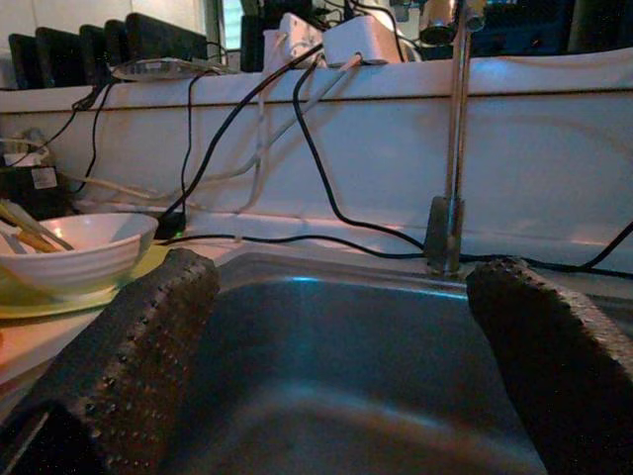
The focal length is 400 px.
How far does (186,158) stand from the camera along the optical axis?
598 millimetres

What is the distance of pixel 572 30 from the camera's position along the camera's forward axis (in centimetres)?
45.8

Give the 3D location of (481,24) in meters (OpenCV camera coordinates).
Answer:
(0.098, -0.122, 0.232)

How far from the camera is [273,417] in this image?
47.0cm

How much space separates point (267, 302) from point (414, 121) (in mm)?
272

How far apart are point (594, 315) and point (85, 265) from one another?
0.395m

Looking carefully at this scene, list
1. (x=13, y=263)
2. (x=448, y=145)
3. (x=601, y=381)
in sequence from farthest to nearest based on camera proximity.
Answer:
(x=448, y=145)
(x=13, y=263)
(x=601, y=381)

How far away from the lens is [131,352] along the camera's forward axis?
62mm

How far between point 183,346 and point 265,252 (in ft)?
1.526

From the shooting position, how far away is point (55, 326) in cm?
36.2

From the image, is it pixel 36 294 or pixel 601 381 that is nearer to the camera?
pixel 601 381

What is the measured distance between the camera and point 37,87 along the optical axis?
0.777 meters

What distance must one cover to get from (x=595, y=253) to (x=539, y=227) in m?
0.062

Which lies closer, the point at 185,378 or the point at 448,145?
the point at 185,378

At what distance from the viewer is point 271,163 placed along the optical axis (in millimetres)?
553

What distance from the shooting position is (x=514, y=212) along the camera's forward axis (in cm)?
45.8

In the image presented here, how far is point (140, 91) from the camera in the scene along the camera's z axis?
602 millimetres

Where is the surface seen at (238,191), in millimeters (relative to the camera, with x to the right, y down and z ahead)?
(-112, -59, 591)

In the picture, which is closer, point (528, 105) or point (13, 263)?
point (13, 263)

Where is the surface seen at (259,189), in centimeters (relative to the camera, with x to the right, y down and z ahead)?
(-7.9, -6.1, 57.5)

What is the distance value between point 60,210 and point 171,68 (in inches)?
14.25

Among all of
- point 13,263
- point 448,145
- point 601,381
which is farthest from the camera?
point 448,145

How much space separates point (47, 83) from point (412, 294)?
2.490 feet
